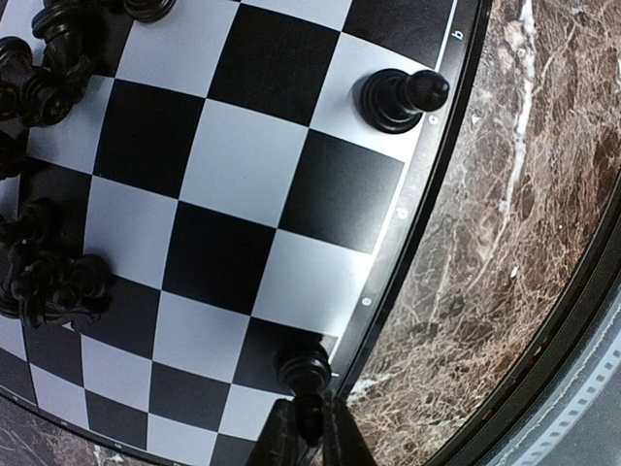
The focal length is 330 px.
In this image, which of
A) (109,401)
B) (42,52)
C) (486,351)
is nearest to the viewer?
(42,52)

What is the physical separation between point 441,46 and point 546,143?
71 mm

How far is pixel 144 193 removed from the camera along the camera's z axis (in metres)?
0.095

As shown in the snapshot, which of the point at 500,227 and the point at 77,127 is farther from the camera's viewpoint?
the point at 500,227

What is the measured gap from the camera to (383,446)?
0.155m

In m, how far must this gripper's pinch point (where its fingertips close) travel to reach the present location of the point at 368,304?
0.040

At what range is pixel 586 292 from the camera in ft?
0.454

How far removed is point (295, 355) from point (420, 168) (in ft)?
0.240

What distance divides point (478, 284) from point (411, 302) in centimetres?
3.3

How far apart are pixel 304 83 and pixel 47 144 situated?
0.088 m

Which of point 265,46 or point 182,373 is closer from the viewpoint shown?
point 265,46

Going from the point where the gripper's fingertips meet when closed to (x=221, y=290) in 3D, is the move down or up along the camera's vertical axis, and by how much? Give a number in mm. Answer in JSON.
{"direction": "up", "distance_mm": 36}

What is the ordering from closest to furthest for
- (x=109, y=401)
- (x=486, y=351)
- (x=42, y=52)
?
(x=42, y=52) < (x=109, y=401) < (x=486, y=351)

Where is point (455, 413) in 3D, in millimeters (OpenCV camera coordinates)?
(85, 98, 152)

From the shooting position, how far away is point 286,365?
0.106 metres

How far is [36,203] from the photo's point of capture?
0.293 ft

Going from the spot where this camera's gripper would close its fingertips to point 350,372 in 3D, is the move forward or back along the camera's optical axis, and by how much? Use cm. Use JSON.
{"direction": "forward", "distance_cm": 2.4}

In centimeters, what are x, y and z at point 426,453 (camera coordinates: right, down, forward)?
(7.5, 13.2, 16.1)

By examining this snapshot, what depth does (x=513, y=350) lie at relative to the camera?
0.144m

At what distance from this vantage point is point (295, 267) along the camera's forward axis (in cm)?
10.5

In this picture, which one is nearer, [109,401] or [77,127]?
[77,127]

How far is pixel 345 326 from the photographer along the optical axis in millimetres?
112

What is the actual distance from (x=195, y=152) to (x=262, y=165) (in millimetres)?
20

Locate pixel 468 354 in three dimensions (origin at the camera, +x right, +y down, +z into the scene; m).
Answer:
(0.081, 0.058, 0.141)

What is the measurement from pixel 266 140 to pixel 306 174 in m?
0.015

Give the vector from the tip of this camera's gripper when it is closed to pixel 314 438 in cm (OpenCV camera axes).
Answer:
(0.1, 0.3, -1.1)

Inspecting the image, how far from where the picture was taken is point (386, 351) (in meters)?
0.136
